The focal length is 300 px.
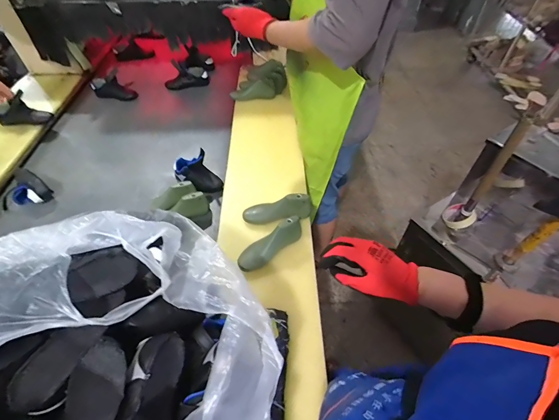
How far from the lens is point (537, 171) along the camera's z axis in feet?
2.718

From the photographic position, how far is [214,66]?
5.157 ft

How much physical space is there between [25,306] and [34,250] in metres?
0.074

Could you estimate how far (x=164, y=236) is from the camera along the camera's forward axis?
47.8 cm

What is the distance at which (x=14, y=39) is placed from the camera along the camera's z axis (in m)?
1.334

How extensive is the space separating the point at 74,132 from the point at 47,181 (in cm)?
32.7

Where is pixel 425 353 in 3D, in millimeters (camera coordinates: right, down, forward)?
(676, 663, 1399)

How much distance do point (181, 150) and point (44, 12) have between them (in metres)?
0.867

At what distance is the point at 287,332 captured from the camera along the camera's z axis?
68.0 centimetres

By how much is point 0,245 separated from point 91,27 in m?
1.334

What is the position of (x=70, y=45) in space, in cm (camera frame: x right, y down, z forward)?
(-93.8, -73.8, 135.2)

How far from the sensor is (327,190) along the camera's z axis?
1.178 m

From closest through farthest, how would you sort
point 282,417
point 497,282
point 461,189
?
point 282,417 < point 497,282 < point 461,189

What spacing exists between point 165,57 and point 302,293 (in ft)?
5.353

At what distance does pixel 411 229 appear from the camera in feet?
3.271

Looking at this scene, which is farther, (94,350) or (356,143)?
(356,143)

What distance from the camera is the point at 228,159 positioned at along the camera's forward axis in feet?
3.515

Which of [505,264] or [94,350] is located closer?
[94,350]

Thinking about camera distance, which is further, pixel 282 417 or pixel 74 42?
pixel 74 42

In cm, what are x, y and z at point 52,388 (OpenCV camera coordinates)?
(-29.7, 23.3, 39.4)

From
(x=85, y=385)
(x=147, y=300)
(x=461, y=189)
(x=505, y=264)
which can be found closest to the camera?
(x=85, y=385)

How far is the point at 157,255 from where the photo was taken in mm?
553

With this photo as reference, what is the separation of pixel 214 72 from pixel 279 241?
3.820ft
